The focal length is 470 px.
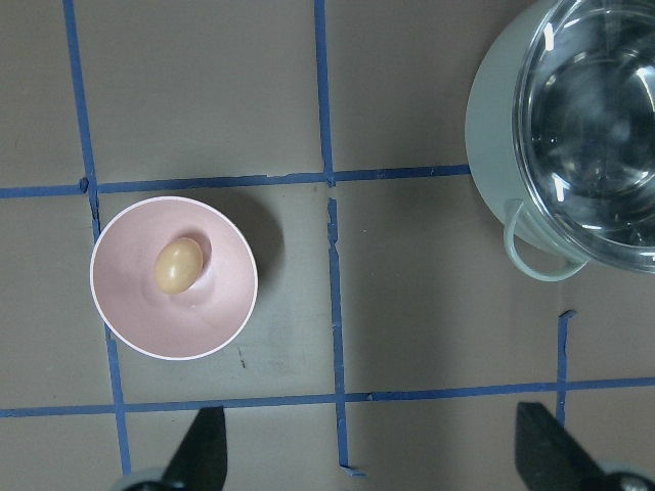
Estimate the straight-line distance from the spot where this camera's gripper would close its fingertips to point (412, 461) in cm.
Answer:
41.5

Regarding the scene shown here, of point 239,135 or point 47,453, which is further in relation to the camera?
point 47,453

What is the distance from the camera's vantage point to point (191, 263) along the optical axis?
452 millimetres

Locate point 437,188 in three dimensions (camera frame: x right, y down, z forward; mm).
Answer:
(108, -59, 478)

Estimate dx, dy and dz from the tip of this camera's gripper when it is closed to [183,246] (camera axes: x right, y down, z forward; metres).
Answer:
(-0.152, -0.059, 0.292)

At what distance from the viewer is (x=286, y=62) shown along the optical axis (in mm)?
458

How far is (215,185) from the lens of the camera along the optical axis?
47.7 centimetres

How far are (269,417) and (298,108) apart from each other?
32.8 cm

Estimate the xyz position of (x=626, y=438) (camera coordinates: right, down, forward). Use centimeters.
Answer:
(32.8, 21.1, 52.3)

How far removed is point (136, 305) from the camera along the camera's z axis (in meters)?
0.460

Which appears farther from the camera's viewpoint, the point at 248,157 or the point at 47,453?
the point at 47,453

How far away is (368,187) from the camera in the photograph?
478mm

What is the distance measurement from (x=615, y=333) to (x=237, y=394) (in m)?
0.408

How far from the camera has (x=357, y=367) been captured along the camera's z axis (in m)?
0.508

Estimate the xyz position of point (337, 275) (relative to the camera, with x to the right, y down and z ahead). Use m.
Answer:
(0.007, 0.029, 0.492)

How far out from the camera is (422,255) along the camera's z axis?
0.489 metres

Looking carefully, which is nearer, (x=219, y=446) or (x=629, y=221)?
(x=219, y=446)

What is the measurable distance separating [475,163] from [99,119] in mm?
363

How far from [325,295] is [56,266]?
0.279 metres

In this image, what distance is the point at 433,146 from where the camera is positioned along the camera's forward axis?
18.55 inches

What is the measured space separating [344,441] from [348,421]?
0.076 feet

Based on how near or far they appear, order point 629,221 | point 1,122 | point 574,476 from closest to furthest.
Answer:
point 574,476
point 629,221
point 1,122

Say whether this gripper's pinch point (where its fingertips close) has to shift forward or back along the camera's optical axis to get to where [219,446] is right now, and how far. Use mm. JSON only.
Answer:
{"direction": "back", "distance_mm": 21}

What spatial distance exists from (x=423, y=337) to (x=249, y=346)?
185 millimetres

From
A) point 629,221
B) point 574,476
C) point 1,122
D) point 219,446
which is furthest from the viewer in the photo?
point 1,122

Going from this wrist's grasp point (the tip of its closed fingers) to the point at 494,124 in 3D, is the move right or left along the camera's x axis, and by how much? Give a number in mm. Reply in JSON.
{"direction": "right", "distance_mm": 116}

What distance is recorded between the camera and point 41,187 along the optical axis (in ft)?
1.559
